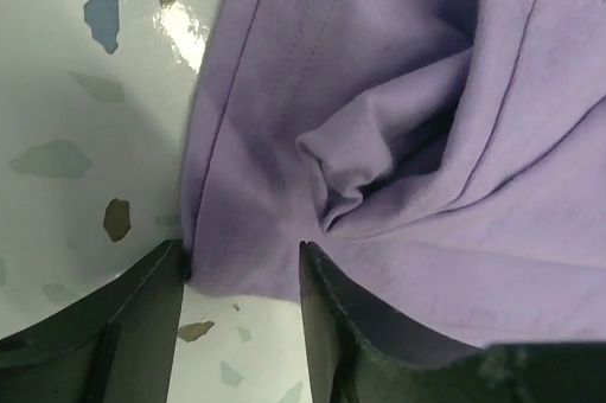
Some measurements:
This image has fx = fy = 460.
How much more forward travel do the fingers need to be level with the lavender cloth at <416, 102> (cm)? 1
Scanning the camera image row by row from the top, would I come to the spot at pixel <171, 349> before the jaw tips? No
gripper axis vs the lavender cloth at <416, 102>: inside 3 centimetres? No
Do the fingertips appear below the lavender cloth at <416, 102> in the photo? Yes
